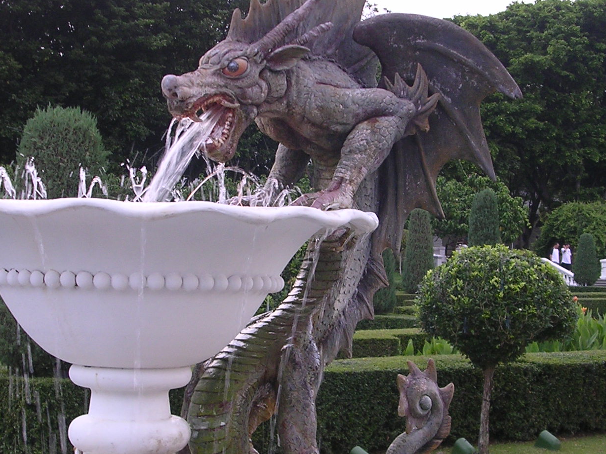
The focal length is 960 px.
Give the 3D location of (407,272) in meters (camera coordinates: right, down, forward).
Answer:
(2.33, 1.03, 21.58)

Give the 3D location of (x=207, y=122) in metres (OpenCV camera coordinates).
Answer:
(-0.33, -0.35, 3.27)

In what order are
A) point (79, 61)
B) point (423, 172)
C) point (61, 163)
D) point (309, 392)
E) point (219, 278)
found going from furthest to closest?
1. point (79, 61)
2. point (61, 163)
3. point (423, 172)
4. point (309, 392)
5. point (219, 278)

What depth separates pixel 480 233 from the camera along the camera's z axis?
63.9 ft

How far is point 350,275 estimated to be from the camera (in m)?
3.47

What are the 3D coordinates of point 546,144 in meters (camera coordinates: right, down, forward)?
(8.07, -2.74, 32.30)

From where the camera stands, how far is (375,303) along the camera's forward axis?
17151 millimetres

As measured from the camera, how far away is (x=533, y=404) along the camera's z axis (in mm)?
10680

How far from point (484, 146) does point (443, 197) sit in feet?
78.4

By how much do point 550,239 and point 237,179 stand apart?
16.7 metres

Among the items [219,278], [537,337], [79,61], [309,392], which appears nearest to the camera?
[219,278]

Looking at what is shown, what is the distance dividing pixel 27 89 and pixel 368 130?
1902 cm

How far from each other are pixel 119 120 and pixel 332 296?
18734mm

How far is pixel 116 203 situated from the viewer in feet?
6.65

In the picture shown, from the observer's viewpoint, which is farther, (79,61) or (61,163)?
(79,61)

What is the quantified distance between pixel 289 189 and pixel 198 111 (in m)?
0.53

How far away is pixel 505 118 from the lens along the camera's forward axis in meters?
31.6

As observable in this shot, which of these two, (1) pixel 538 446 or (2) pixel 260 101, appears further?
(1) pixel 538 446

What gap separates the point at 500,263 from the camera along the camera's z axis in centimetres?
958

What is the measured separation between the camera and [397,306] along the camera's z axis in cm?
1828

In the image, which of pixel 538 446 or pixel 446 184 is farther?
pixel 446 184

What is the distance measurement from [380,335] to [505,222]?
48.8 ft

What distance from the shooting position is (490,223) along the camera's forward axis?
19531 mm
